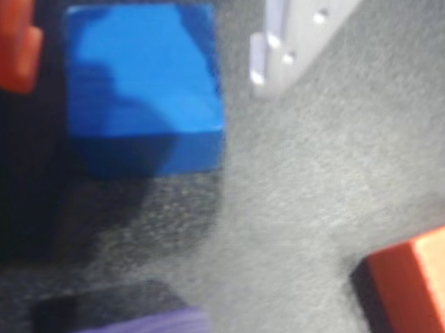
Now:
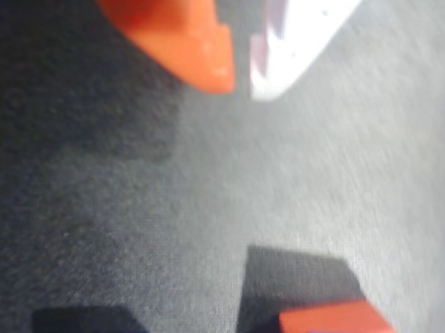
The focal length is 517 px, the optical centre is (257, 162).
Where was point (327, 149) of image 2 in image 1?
[381, 180]
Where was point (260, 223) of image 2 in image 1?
[305, 290]
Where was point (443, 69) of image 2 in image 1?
out of view
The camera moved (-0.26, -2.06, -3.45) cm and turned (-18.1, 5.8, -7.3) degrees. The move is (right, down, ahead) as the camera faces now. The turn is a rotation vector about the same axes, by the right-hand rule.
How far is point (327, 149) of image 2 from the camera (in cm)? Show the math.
In image 1: (381, 180)
Lens distortion: small
With the camera's turn undone = (381, 180) rotated by (18.1, -5.8, 7.3) degrees = (337, 27)
Shift in y = 27 - 149 = -122 px
Pixels from centre = 27 - 162 = -135 px
Depth = (focal length · move down - pixels from centre · move ahead) / shift = (517 · (-2.06) - (-135) · (-3.45)) / (-122) = (-1065.02 - 465.75) / (-122) = -1530.77 / (-122) = 12.5 cm
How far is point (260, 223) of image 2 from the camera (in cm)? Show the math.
In image 1: (305, 290)
Lens distortion: small
With the camera's turn undone = (305, 290) rotated by (18.1, -5.8, 7.3) degrees = (246, 126)
Shift in y = 126 - 223 = -97 px
Pixels from centre = 126 - 162 = -36 px
Depth = (focal length · move down - pixels from centre · move ahead) / shift = (517 · (-2.06) - (-36) · (-3.45)) / (-97) = (-1065.02 - 124.2) / (-97) = -1189.22 / (-97) = 12.3 cm
